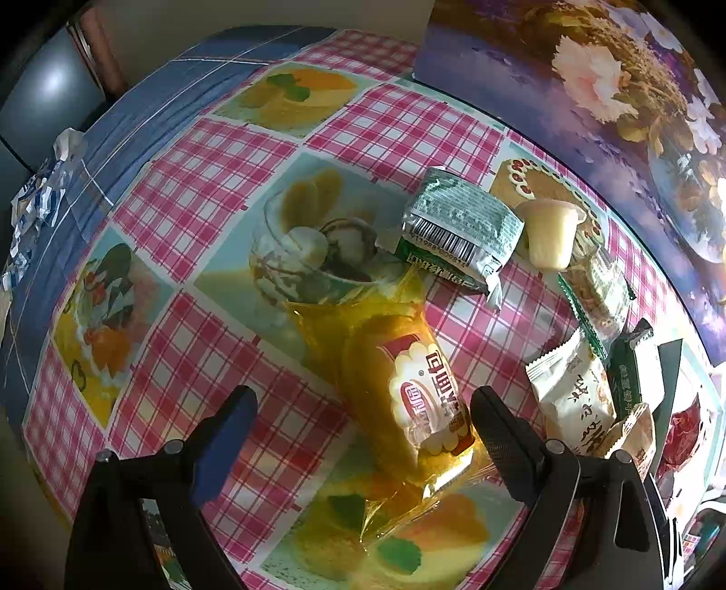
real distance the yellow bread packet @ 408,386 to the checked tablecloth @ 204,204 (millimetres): 167
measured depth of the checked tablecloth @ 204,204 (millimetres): 155
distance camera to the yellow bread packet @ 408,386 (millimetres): 102
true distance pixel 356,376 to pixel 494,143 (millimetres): 211
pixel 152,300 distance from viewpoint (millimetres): 138
